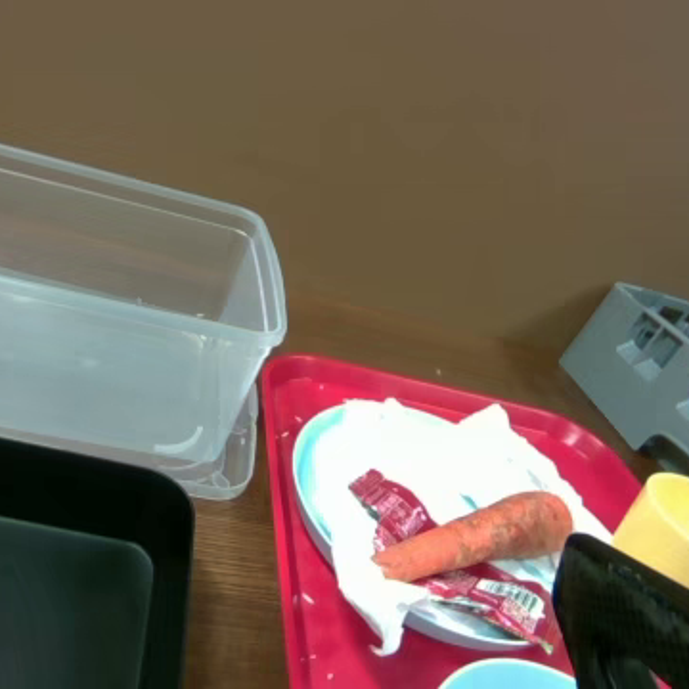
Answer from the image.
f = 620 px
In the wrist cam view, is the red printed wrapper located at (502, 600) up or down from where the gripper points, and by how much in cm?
18 down
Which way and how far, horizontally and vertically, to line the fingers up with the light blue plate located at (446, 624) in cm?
9 right, then 17 down
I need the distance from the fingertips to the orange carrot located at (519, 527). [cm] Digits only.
30
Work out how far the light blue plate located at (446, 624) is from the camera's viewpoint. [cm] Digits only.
29
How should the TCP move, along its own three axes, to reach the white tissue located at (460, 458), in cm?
13 right, then 18 down, then 27 forward
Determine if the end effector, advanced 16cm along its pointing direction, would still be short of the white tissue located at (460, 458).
Yes
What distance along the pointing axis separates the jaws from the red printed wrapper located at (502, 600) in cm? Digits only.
15
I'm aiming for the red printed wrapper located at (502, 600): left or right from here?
right
